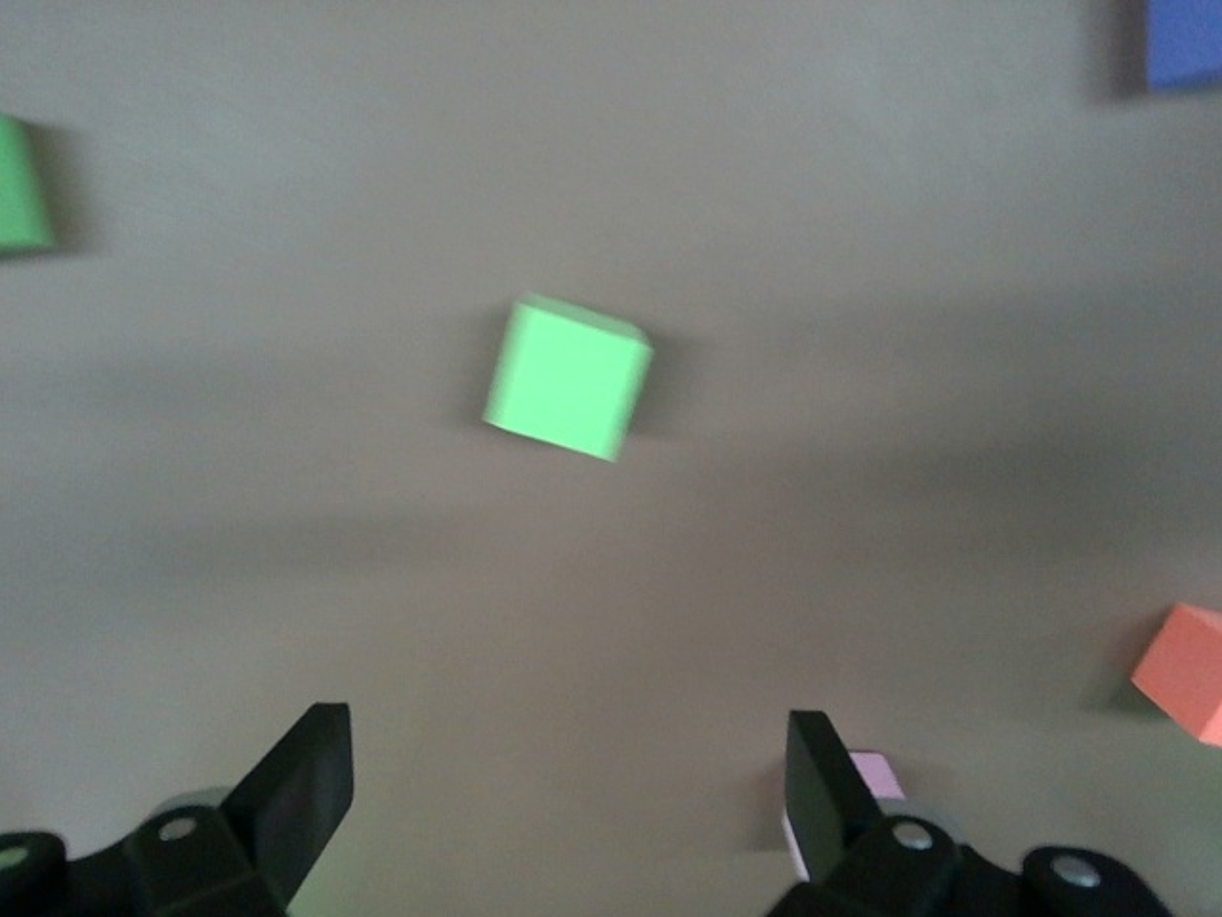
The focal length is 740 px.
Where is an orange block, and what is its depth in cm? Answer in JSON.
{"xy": [1177, 673], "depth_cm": 47.2}
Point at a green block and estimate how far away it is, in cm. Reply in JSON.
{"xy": [569, 371], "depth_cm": 35.4}
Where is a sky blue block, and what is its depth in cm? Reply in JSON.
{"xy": [1186, 62], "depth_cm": 36.9}
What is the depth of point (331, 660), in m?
0.464
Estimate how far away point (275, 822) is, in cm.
11.8
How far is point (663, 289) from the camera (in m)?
0.402
